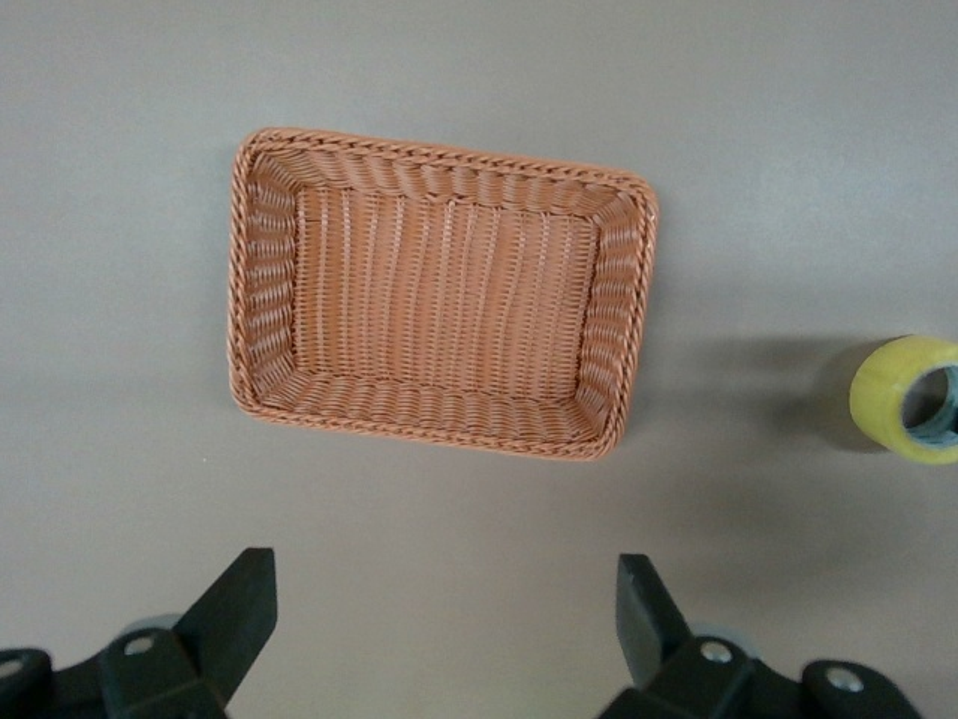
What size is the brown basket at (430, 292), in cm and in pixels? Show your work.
True size ≈ 34.6 cm
Opposite edges: (230, 267), (643, 320)
Size in the image = √((643 − 230)² + (320 − 267)²) = 416 px
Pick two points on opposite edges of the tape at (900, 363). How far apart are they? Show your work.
True size ≈ 10.8 cm
Opposite edges: (904, 337), (904, 457)
Size in the image = 457 − 337 = 120 px
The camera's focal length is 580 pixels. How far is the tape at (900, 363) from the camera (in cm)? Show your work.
Distance = focal length × true size ÷ size in the image = 580 × 10.8 ÷ 120 = 52.2 cm
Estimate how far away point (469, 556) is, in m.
0.587
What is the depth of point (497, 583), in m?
0.592
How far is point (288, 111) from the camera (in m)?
0.502
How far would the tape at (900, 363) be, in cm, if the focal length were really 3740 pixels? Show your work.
Distance = focal length × true size ÷ size in the image = 3740 × 10.8 ÷ 120 = 336.6 cm
